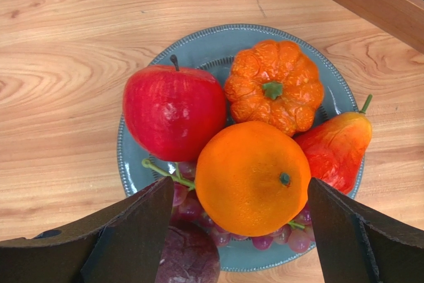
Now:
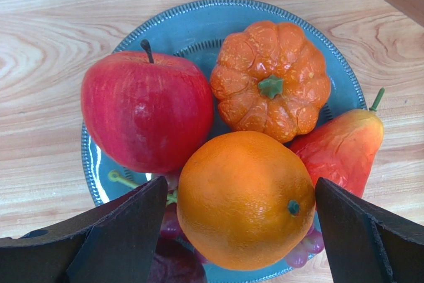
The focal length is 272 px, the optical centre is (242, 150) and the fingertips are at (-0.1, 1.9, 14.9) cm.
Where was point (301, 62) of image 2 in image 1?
[297, 70]
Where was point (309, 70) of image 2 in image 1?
[304, 76]
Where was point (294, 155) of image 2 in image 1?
[289, 139]
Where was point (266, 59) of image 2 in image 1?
[268, 68]
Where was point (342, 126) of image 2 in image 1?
[335, 124]
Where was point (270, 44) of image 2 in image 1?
[271, 56]
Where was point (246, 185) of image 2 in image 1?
[247, 159]
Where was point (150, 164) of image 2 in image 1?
[174, 152]
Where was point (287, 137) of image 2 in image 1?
[287, 132]
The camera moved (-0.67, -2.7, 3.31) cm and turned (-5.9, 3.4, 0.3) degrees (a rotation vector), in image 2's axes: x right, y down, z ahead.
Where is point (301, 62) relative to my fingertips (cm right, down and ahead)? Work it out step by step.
Same point in image 1: (297, 70)
Lens distortion: small
With the camera's turn undone = (297, 70) rotated by (5.9, -3.4, -0.3) degrees = (282, 39)
Parallax in y = 39 − 62 = -23 px
Pixels from centre = 39 − 150 = -111 px
Depth = (focal length × move down − pixels from centre × move ahead) / parallax = (272 × (-2.7) − (-111) × 3.31) / (-23) = (-734.4 − (-367.41)) / (-23) = -366.99 / (-23) = 16.0 cm
Right of the camera = (x − centre x) × depth / focal length = (301 − 242) × 16.0 / 272 = 3.5 cm
Down from the camera = (y − centre y) × depth / focal length = (62 − 150) × 16.0 / 272 = -5.2 cm
From the fingertips = (right, down, depth) − fingertips = (3.5, -5.2, 16.0) − (-0.1, 1.9, 14.9) = (3.6, -7.1, 1.1) cm
Between the fingers? no
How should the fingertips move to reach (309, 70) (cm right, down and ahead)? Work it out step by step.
Same point in image 1: (304, 76)
Lens distortion: small
With the camera's turn undone = (304, 76) rotated by (5.9, -3.4, -0.3) degrees = (289, 46)
Parallax in y = 46 − 70 = -24 px
Pixels from centre = 46 − 150 = -104 px
Depth = (focal length × move down − pixels from centre × move ahead) / parallax = (272 × (-2.7) − (-104) × 3.31) / (-24) = (-734.4 − (-344.24)) / (-24) = -390.16 / (-24) = 16.3 cm
Right of the camera = (x − centre x) × depth / focal length = (309 − 242) × 16.3 / 272 = 4.0 cm
Down from the camera = (y − centre y) × depth / focal length = (70 − 150) × 16.3 / 272 = -4.8 cm
From the fingertips = (right, down, depth) − fingertips = (4.0, -4.8, 16.3) − (-0.1, 1.9, 14.9) = (4.1, -6.7, 1.4) cm
Between the fingers? no
